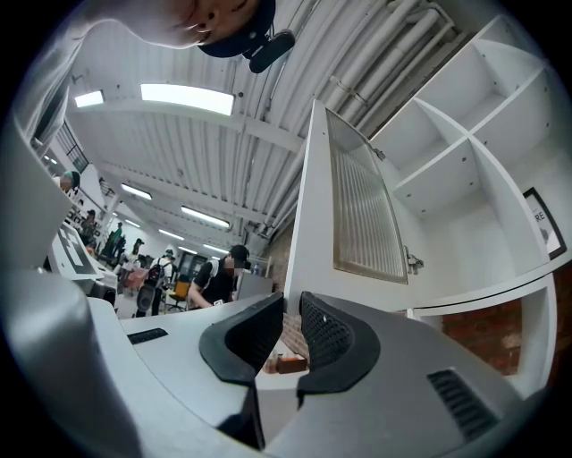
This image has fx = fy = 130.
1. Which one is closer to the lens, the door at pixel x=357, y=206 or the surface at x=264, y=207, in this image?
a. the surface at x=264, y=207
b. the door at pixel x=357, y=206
b.
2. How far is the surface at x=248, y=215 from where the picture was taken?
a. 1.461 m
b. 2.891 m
b.
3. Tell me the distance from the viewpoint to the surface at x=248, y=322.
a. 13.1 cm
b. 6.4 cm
b.
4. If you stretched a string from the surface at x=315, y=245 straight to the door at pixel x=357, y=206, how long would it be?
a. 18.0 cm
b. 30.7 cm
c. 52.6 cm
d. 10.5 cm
d.
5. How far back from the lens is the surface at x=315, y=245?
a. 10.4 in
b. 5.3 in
b.
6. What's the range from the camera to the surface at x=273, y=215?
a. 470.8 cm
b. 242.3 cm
b.
